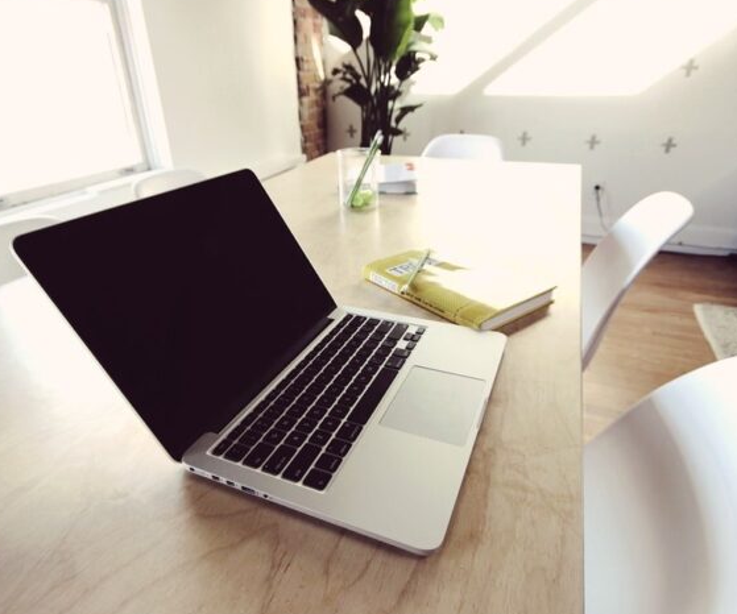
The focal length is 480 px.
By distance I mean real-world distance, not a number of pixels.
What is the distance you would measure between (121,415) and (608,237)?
112 cm

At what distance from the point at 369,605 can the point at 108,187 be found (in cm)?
212

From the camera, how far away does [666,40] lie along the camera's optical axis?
255cm

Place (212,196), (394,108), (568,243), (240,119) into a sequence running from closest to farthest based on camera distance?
(212,196)
(568,243)
(240,119)
(394,108)

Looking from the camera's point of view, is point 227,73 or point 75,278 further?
point 227,73

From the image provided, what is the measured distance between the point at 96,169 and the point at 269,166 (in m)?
1.01

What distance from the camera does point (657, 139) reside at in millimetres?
2751

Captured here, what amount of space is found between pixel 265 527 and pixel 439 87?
125 inches

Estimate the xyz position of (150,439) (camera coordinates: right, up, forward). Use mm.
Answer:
(-232, -141, 503)

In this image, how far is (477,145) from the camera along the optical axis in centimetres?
202

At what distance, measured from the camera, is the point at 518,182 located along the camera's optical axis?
1.46m

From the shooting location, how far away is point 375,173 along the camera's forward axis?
128 cm

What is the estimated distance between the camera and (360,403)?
0.51 m

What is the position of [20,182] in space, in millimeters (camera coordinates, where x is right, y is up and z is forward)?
(-1318, 472, 1782)

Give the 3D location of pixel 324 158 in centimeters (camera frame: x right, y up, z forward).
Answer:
(-17, 59, 189)

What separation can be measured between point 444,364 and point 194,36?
225cm

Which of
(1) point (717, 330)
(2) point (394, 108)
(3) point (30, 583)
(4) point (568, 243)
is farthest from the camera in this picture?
(2) point (394, 108)

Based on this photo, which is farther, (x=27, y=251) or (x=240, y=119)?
(x=240, y=119)

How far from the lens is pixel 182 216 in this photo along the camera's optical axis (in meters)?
0.54

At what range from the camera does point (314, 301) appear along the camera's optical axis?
2.20 feet

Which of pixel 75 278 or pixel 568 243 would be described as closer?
pixel 75 278

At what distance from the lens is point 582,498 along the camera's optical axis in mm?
422

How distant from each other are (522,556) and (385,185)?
1192 mm
